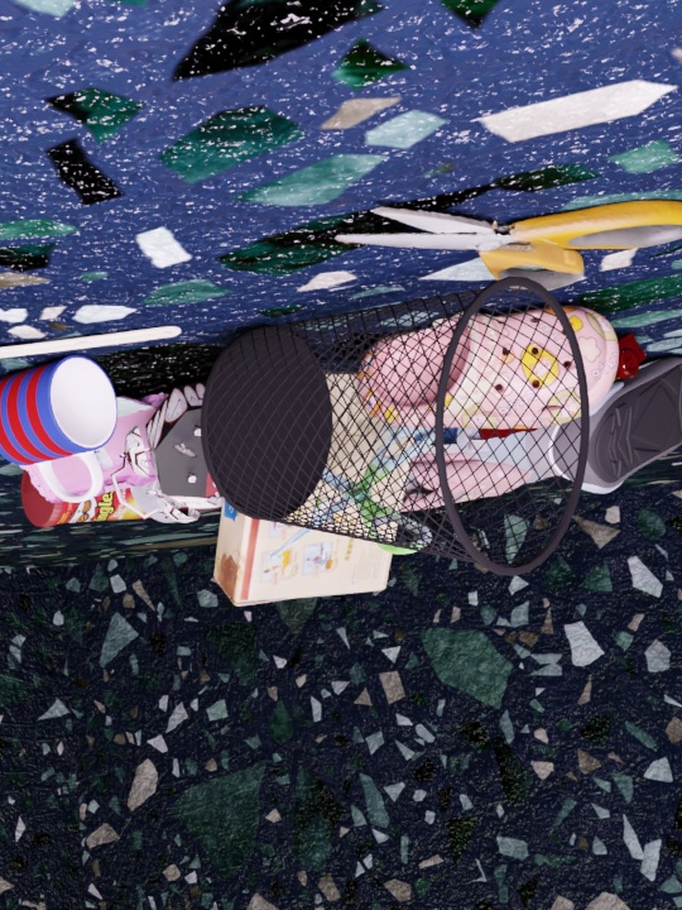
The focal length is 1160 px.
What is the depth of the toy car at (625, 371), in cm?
96.2
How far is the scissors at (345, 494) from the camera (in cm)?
88.8
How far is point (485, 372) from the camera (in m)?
0.83
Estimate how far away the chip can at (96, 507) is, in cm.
141.8
